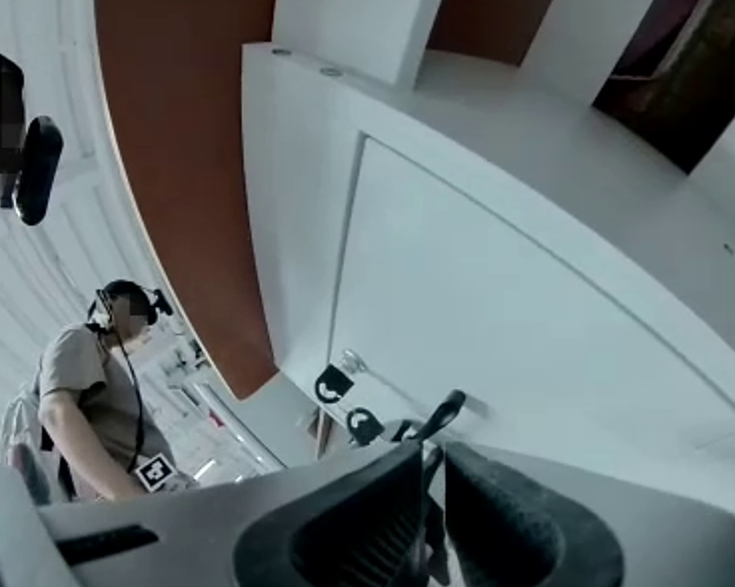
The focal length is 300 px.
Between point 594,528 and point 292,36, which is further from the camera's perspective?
point 292,36

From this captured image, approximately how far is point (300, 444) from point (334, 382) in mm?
1573

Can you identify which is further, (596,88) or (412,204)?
(596,88)

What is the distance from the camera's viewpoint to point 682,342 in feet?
0.190

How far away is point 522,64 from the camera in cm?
33.3

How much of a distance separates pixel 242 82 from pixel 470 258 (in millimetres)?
131

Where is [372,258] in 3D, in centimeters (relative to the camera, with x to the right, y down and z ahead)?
(0.2, -1.5, 13.2)

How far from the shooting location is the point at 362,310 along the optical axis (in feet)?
0.528

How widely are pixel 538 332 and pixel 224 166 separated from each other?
0.558 ft

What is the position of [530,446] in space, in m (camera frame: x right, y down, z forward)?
(0.083, 0.082, 0.133)

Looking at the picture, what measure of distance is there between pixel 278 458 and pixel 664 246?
1758 millimetres

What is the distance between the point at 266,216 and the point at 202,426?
468.4cm

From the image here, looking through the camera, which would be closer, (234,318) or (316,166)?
(316,166)

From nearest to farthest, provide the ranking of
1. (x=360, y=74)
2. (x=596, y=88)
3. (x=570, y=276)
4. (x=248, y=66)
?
(x=570, y=276) → (x=360, y=74) → (x=248, y=66) → (x=596, y=88)

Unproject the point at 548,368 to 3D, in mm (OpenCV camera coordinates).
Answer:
(67, 29, 99)

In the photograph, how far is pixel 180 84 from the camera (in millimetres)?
107

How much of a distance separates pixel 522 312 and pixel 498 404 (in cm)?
6.0

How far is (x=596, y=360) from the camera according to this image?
0.271 ft

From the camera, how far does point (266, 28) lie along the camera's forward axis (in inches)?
4.45

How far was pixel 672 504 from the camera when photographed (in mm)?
94

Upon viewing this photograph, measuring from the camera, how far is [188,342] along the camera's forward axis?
287.5cm

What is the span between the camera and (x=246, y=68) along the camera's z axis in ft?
0.385

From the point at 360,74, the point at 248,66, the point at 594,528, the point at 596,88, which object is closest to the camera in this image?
the point at 594,528
